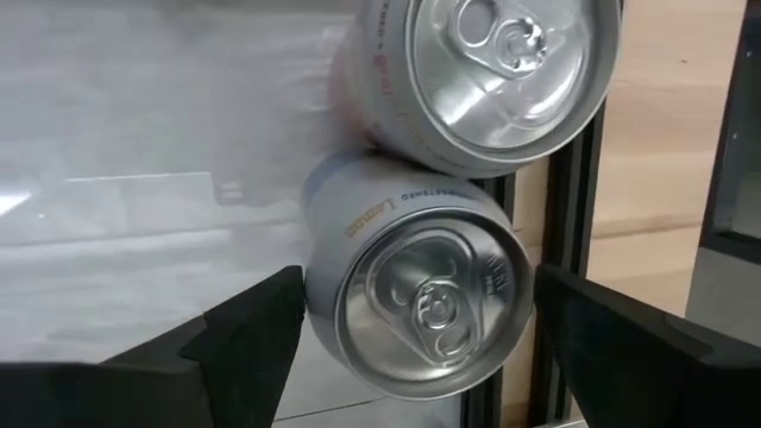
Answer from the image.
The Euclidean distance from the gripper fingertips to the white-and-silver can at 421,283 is 0.012 m.
